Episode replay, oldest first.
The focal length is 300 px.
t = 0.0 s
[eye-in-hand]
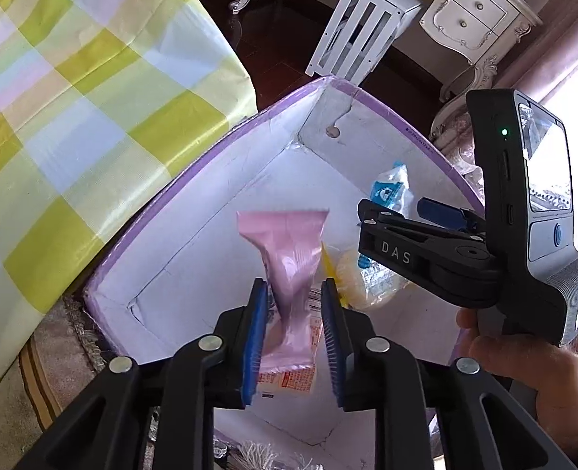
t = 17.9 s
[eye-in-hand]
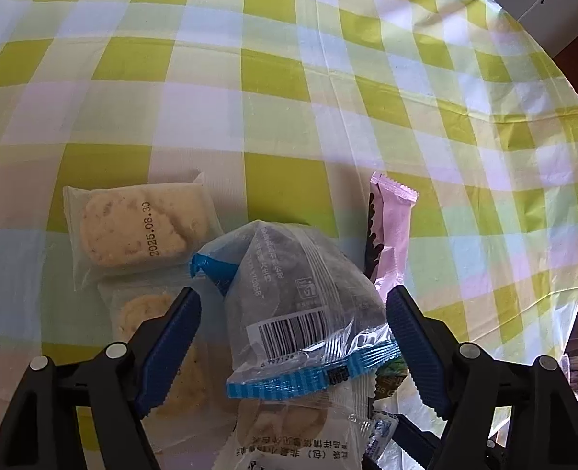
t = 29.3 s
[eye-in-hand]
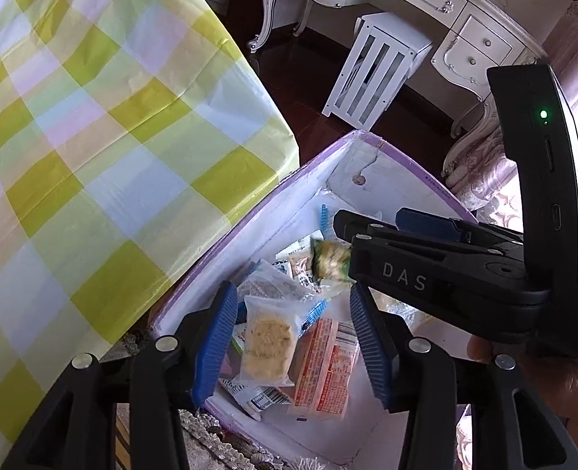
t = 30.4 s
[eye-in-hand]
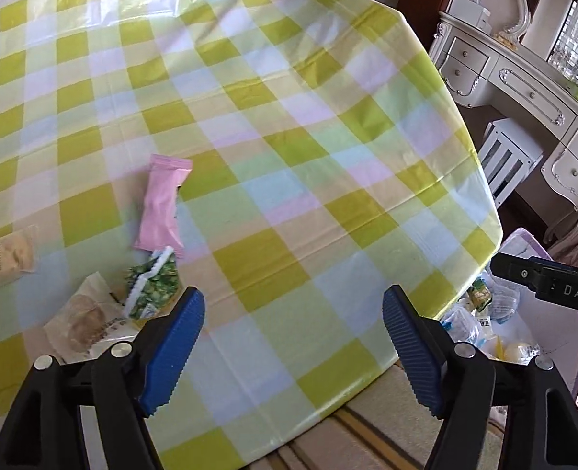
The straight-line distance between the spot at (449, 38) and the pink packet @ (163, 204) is 151.2cm.
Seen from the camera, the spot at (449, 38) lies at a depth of 104.0cm.
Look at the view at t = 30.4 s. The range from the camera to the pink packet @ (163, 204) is 20.9cm.
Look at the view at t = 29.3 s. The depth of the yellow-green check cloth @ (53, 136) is 17.9cm.
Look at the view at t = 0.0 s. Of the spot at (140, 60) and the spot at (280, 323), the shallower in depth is the spot at (280, 323).
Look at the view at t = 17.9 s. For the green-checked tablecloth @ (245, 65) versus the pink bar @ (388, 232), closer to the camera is the pink bar.
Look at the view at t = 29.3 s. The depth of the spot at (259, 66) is 130.0cm.
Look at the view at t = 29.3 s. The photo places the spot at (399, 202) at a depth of 36.5cm.
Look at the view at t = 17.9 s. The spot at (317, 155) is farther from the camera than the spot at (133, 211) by 7.6cm.
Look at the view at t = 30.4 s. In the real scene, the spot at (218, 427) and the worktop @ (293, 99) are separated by 37.2cm, point to point.
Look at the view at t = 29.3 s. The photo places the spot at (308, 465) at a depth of 14.5cm.
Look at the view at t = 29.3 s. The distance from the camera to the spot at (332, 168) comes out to 35.8cm.
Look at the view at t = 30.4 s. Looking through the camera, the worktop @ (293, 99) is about 36.5cm away.
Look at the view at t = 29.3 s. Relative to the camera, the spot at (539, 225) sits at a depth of 7.3cm.
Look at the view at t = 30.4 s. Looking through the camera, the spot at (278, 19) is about 40.6cm away.
